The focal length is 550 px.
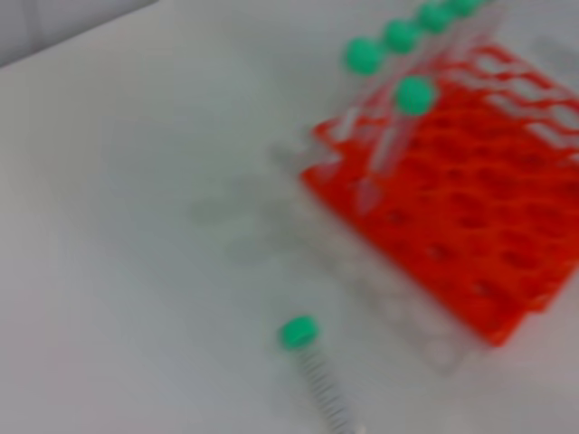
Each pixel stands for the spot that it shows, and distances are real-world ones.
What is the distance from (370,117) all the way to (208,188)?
11.5 cm

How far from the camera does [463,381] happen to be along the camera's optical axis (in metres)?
0.317

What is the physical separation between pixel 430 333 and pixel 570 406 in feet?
0.290

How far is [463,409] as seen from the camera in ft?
1.008

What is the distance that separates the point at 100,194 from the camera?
34.3cm

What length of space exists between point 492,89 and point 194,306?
284 millimetres

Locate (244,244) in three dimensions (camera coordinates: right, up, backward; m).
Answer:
(-0.024, -0.016, -0.343)

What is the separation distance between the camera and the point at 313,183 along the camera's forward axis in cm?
37.5

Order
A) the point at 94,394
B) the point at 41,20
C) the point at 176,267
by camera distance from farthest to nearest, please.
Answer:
the point at 41,20, the point at 176,267, the point at 94,394

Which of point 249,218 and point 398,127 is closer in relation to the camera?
point 398,127

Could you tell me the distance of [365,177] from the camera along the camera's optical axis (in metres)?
0.335

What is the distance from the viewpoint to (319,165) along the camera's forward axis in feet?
1.209

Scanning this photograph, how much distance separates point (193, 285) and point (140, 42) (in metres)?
0.223

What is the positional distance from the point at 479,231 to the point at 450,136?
0.085m

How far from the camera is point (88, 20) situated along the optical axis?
0.438 meters

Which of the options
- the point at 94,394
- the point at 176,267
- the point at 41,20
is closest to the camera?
the point at 94,394

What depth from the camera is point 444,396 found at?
30.9 cm

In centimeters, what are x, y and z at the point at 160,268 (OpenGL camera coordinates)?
(-7.1, -2.8, -32.0)

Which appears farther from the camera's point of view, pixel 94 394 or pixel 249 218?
pixel 249 218

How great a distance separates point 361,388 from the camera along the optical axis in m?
0.301

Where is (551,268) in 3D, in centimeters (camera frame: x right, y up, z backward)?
(15.4, -2.8, -32.1)

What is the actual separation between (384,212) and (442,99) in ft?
0.364

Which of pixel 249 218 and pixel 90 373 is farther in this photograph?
pixel 249 218
